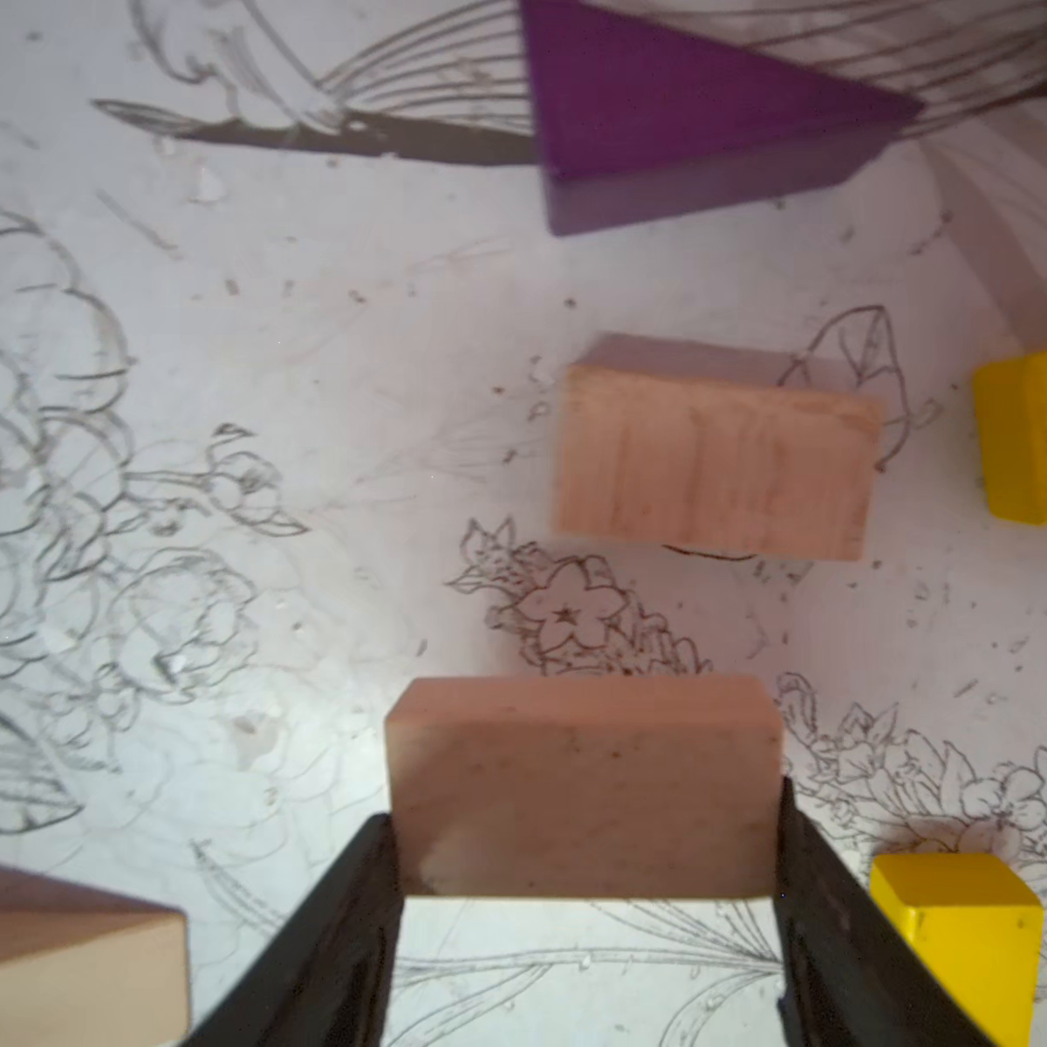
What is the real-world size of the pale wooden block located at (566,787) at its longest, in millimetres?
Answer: ~59 millimetres
